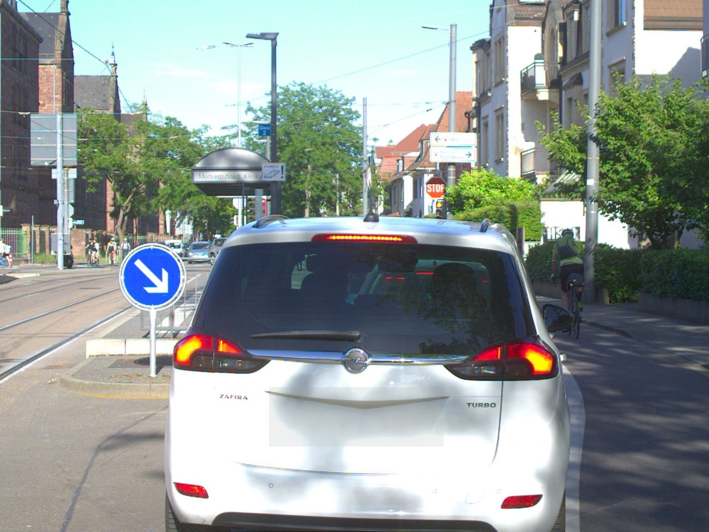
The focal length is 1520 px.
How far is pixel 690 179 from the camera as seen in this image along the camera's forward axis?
29708 mm

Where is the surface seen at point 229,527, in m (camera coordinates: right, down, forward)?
(-0.52, 1.08, 6.33)

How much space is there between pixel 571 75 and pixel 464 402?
59.1 m

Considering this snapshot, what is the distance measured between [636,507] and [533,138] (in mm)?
58548

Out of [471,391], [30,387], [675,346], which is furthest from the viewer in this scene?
[675,346]

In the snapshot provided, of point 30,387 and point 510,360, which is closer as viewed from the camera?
point 510,360

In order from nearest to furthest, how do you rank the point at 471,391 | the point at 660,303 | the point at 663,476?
1. the point at 471,391
2. the point at 663,476
3. the point at 660,303

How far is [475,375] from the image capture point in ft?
20.4

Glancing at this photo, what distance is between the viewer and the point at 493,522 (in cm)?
619

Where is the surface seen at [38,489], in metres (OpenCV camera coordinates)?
(-1.93, 1.36, 9.26)

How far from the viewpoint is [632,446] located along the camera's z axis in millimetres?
11724

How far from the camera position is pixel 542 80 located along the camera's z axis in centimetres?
6561

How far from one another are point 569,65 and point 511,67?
4831mm

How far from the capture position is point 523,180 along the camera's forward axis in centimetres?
5960

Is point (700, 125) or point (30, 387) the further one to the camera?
point (700, 125)

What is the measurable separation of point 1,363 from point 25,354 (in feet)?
5.02

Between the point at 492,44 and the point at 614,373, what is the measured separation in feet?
192

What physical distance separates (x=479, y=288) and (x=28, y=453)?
5.34 meters

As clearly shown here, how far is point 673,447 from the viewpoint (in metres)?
11.9

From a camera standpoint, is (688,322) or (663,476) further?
(688,322)

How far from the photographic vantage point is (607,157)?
1362 inches

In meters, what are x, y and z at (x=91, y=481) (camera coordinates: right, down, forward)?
(-1.66, 1.35, 9.58)

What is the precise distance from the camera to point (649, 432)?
1265 cm
